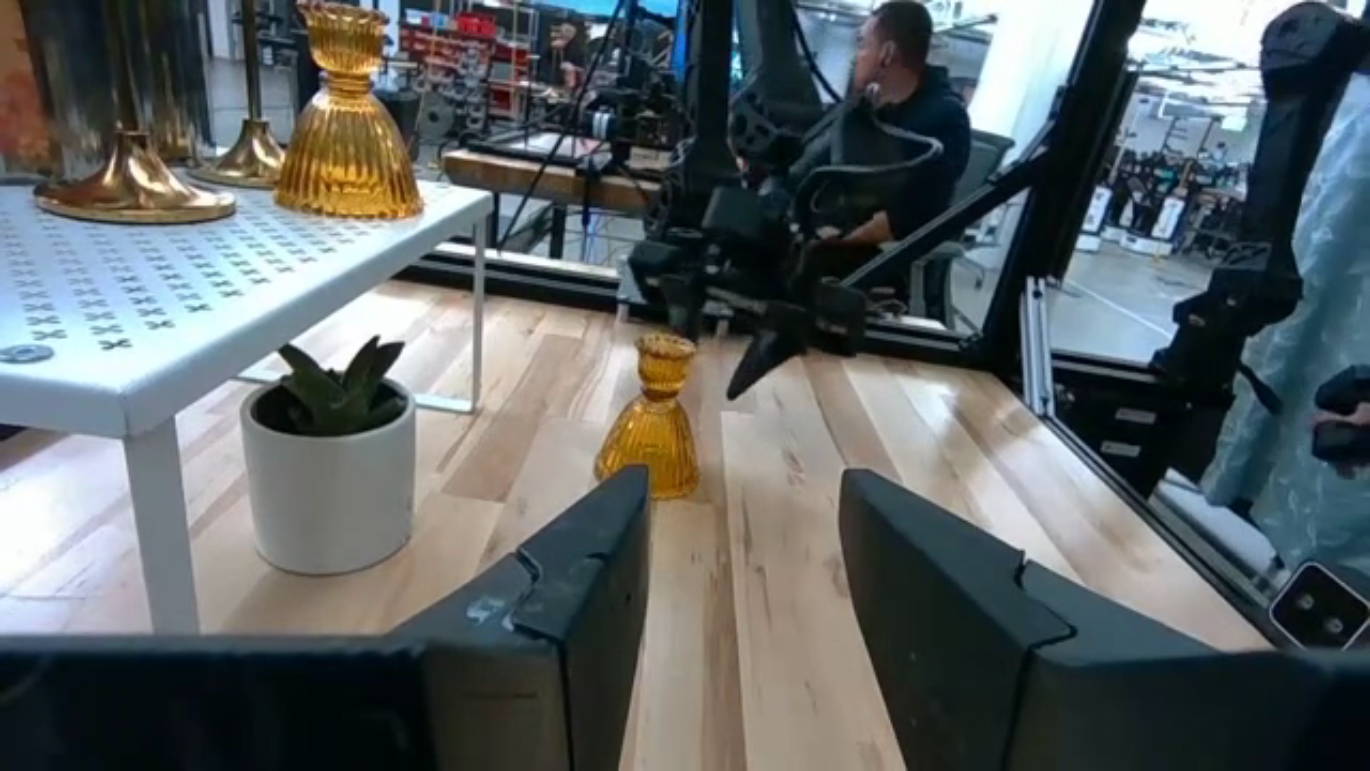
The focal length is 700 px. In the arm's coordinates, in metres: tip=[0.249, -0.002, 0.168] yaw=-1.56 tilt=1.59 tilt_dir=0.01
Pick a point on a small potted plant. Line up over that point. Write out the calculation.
Small potted plant: pixel (328, 459)
Going straight down, the gripper lands: below the image
Gap right in the image ~ -0.159 m
Gap up in the image ~ 0.187 m
Image right, in the arm's axes = (cos(yaw), sin(yaw)) = (cos(-1.56), sin(-1.56)) = (0.011, -1.000)
Image up, in the arm's axes = (-sin(yaw), cos(yaw)) = (1.000, 0.011)
Move = gap right * image right + gap up * image up = -0.159 * (0.011, -1.000) + 0.187 * (1.000, 0.011) = (0.185, 0.161) m
New position = tip + move = (0.249, -0.002) + (0.185, 0.161) = (0.434, 0.159) m
Length of the move = sqrt(0.185**2 + 0.161**2) = 0.245 m
Lined up to begin with (within 0.02 m)? 0.245 >= 0.02, so no
